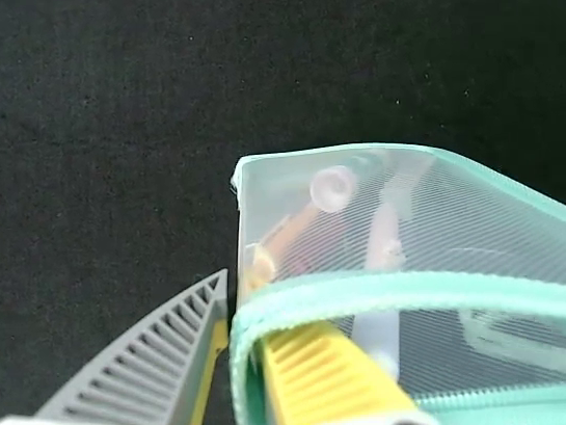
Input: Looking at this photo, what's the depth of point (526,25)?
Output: The depth is 30.0 cm.
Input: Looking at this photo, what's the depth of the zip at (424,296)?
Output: The depth is 9.4 cm.
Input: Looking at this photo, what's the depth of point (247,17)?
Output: The depth is 29.0 cm.
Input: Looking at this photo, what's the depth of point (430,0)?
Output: The depth is 29.7 cm.
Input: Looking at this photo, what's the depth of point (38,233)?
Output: The depth is 28.2 cm.
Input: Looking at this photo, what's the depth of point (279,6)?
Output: The depth is 29.1 cm.
